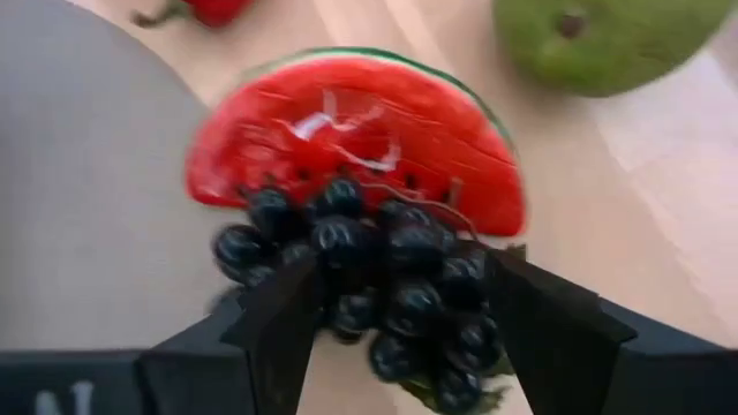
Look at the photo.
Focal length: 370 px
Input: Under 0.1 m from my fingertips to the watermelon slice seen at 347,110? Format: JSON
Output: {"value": true}
